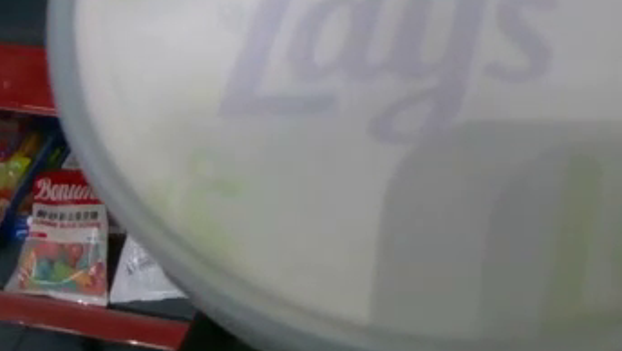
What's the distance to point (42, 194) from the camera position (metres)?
It's 0.770 metres away.
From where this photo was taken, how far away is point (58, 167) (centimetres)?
82.7 centimetres, roughly.
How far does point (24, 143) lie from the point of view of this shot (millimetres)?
834 millimetres, roughly.
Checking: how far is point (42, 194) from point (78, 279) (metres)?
My estimate is 0.122 metres.
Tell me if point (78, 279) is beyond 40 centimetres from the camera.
yes
